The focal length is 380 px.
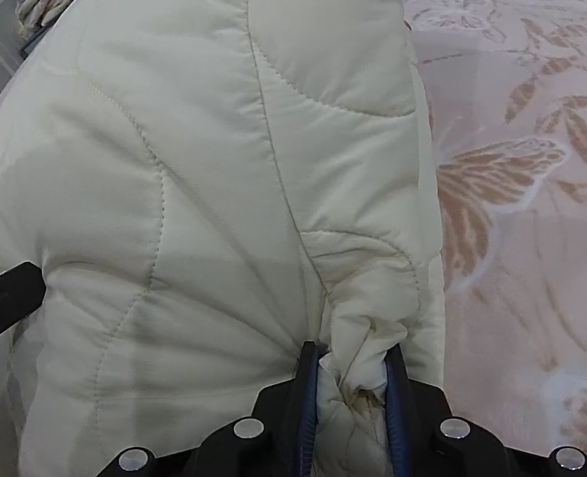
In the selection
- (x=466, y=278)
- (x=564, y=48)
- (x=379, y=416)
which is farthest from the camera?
(x=564, y=48)

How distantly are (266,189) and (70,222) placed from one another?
67 millimetres

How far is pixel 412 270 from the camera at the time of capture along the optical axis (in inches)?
4.23

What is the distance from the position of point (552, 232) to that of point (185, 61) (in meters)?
0.152

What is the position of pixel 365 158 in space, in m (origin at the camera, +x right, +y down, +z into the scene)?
(0.019, -0.022, 0.103)

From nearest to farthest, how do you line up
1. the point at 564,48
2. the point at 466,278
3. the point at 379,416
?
the point at 379,416
the point at 466,278
the point at 564,48

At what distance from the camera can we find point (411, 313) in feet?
0.349

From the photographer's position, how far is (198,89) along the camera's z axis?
0.334ft

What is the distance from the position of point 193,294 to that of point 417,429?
0.069 meters

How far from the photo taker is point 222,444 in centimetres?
6.9

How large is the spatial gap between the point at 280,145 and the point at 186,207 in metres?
0.031

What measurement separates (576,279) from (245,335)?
0.127 metres

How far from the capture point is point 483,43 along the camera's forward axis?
21.1 cm

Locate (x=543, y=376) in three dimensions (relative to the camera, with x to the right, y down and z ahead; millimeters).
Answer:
(89, 50, 110)

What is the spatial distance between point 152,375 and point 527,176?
172mm

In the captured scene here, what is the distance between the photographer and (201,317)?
106 mm

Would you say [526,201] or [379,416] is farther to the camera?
[526,201]

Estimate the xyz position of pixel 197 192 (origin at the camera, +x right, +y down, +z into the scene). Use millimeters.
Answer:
(-27, -13, 104)

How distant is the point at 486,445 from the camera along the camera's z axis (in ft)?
0.199

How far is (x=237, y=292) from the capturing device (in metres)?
0.106

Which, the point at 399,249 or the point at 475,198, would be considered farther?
the point at 475,198

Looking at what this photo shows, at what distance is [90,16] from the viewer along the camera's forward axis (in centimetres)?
12.4
